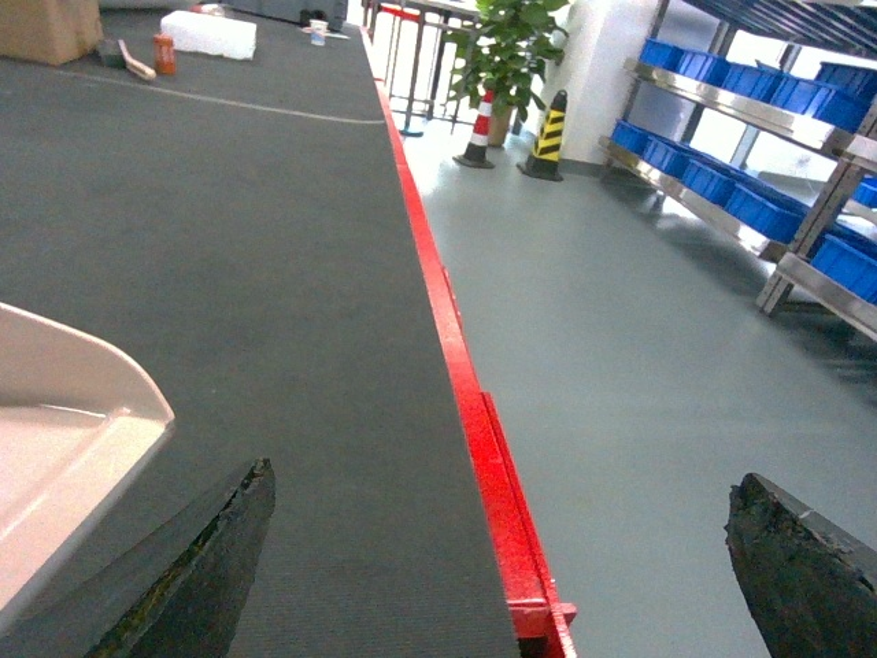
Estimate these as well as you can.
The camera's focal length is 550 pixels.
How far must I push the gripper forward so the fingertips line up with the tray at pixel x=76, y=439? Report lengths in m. Estimated 0.094 metres.
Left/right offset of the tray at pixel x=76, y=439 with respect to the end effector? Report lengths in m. I'd say 0.163 metres to the left.
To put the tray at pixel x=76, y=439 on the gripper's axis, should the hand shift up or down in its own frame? Go down.
